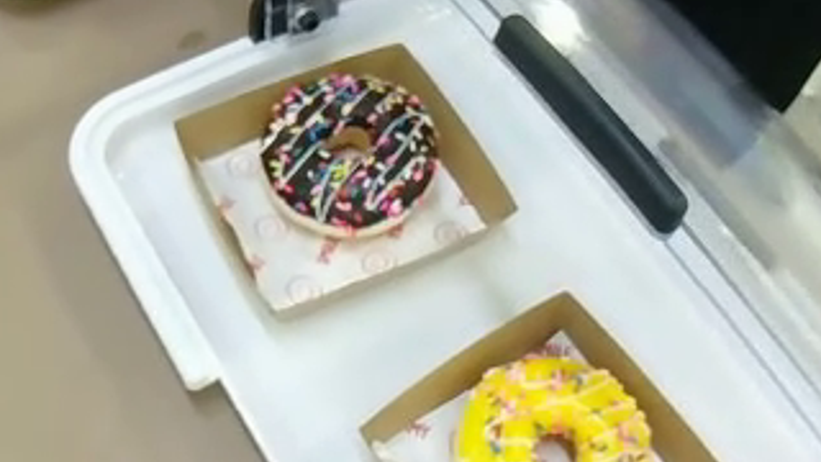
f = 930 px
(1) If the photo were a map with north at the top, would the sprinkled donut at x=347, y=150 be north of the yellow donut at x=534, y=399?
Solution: yes
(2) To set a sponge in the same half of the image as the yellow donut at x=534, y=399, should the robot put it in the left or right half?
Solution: right
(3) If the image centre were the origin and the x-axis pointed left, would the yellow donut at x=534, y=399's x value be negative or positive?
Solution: negative
